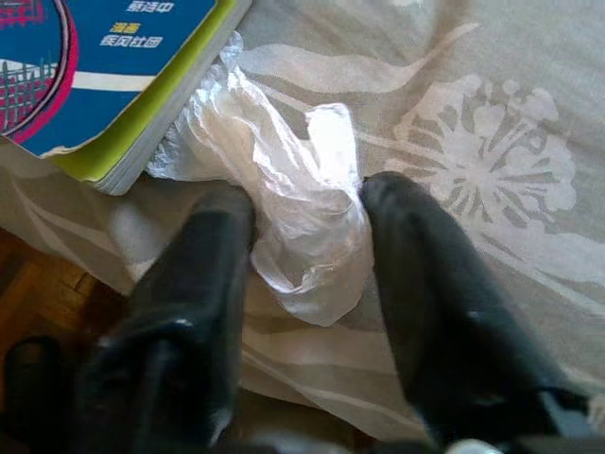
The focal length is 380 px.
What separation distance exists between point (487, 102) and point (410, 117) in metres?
0.02

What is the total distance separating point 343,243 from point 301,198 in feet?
0.05

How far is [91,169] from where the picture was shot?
8.7 centimetres

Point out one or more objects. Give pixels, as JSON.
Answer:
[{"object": "crumpled clear plastic wrapper", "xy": [288, 203]}]

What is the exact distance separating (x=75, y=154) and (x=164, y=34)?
0.04 metres

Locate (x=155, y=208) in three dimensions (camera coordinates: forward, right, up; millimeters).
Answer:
(106, -40, 4)

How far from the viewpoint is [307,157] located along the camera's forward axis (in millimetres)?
103

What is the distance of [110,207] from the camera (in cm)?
10.9

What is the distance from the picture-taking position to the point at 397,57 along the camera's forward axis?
0.354 feet

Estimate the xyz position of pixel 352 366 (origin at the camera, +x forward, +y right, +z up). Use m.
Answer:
(0.110, 0.015, -0.041)

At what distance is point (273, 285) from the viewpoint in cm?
10.4

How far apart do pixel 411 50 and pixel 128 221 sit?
0.308 feet

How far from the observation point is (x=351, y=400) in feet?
0.38

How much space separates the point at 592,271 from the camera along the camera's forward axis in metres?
0.10

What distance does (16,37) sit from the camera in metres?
0.09
